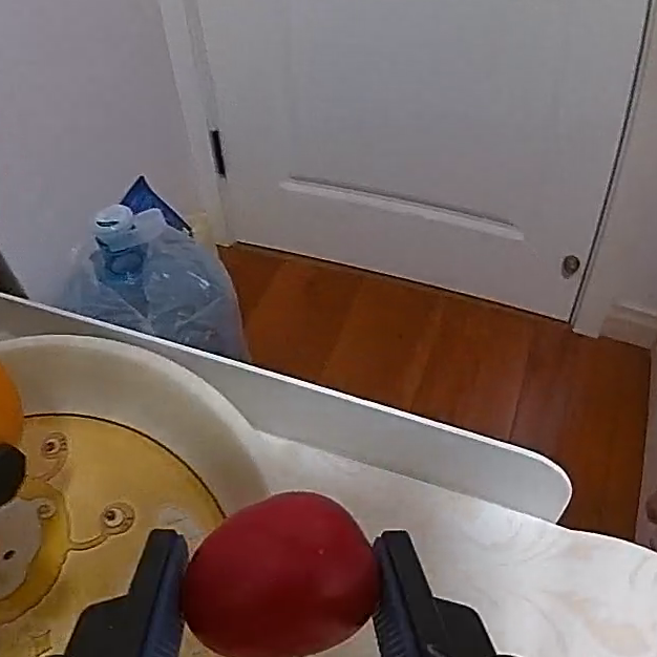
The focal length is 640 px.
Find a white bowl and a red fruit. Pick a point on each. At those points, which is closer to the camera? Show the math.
White bowl: at (64, 376), depth ≈ 23.8 cm
Red fruit: at (280, 584), depth ≈ 10.8 cm
Compare the depths: 10.8 < 23.8
Closer to the camera: red fruit
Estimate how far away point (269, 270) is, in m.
1.37
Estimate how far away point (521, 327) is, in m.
1.21
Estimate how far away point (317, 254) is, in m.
1.37
